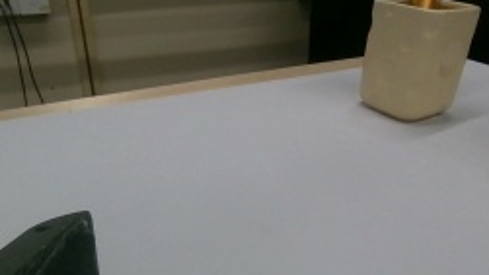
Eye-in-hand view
Q1. Judging by the image, how wide do you think the cream square cup @ column 421, row 38 is in cm?
A1. ~9.6 centimetres.

Q2. From this vantage point, how far off is the cream square cup @ column 421, row 38 in cm?
A2. ~38.6 centimetres.

